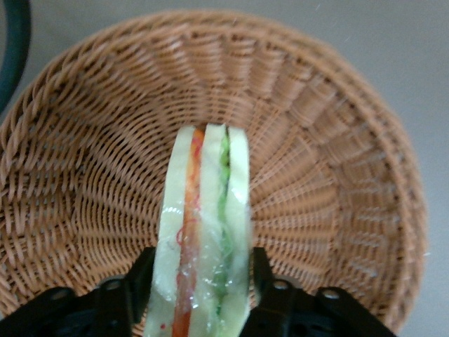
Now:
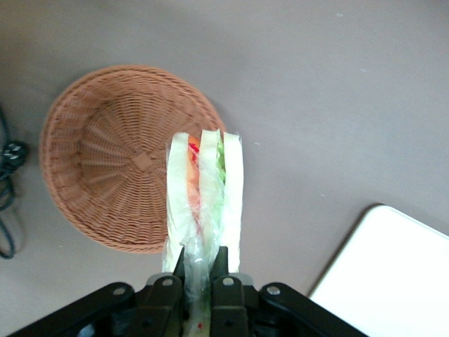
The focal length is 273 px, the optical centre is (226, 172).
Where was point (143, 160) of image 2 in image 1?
hidden
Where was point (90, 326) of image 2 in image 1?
on the gripper
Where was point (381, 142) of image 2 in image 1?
out of view
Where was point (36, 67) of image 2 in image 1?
out of view
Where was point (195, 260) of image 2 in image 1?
moved
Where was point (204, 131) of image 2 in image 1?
moved
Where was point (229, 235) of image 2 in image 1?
moved
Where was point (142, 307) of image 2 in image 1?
on the gripper
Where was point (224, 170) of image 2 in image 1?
moved
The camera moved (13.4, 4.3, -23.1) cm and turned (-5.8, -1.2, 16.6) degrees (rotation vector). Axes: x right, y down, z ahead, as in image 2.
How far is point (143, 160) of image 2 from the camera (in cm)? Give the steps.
Same point in image 1: hidden, so can't triangulate
Depth by eye ≈ 45.1 cm
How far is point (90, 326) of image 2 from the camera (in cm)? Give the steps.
Same point in image 1: it moves with the camera, so can't triangulate
Depth by eye ≈ 9.2 cm
